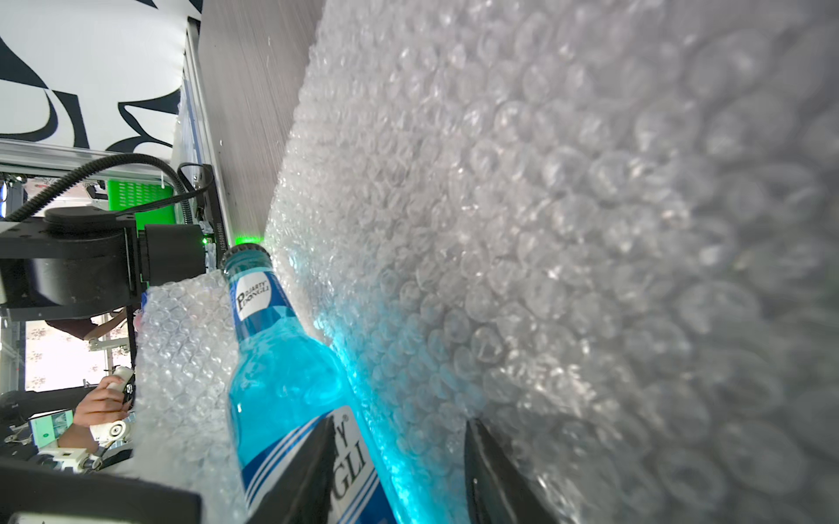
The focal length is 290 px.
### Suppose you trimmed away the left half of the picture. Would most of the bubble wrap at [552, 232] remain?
yes

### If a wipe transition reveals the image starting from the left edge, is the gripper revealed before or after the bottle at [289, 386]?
after

